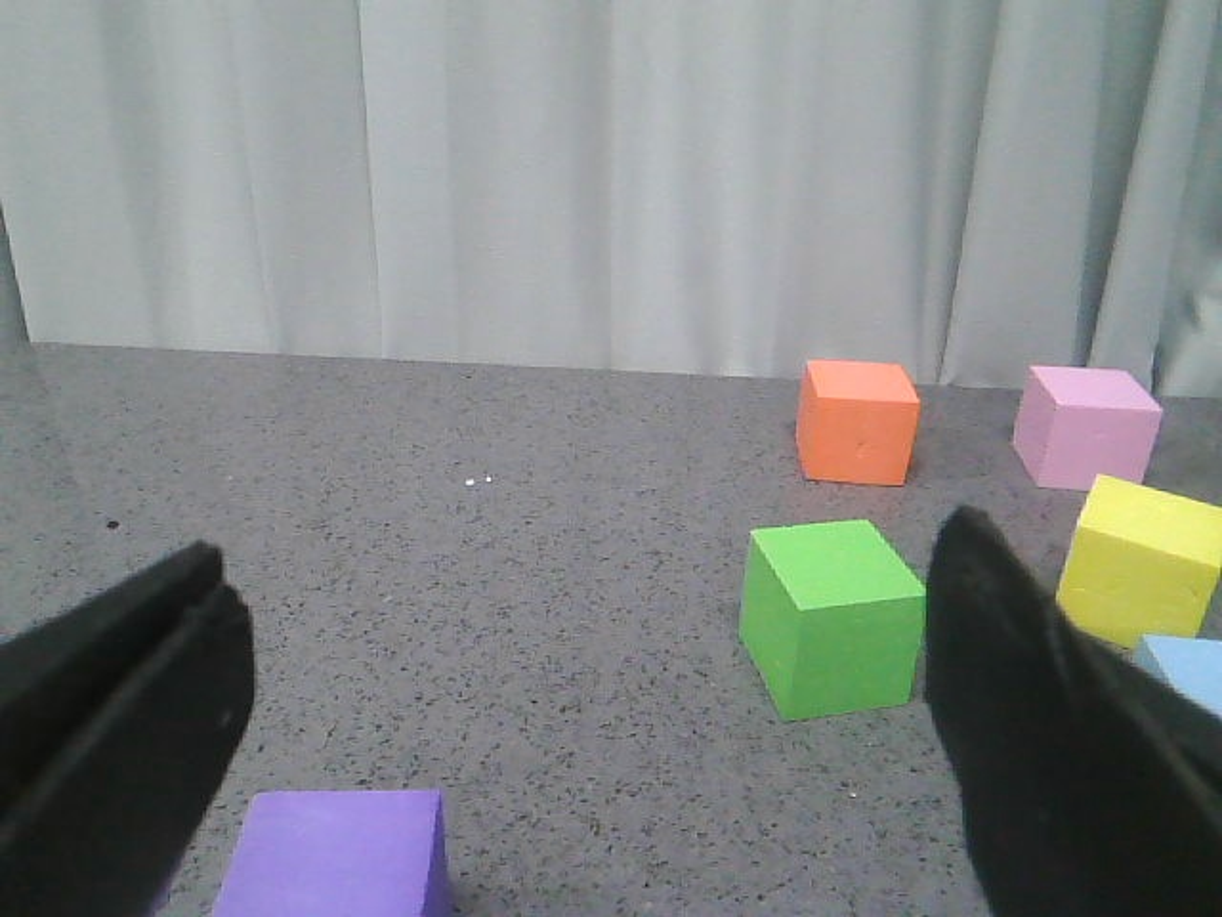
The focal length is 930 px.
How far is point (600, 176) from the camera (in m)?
0.69
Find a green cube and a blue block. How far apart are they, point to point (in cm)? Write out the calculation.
Green cube: at (833, 602), depth ≈ 39.3 cm
Blue block: at (1186, 663), depth ≈ 36.8 cm
Offset in the image plane ≈ 13.3 cm
Depth offset = 39.3 - 36.8 = 2.5 cm
Distance = sqrt(offset in the image plane^2 + depth offset^2) = sqrt(13.3^2 + 2.5^2) = 13.5 cm
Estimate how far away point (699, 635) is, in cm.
46.5
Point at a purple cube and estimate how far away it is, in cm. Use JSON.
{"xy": [319, 854], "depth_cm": 28.2}
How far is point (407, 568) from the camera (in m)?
0.51
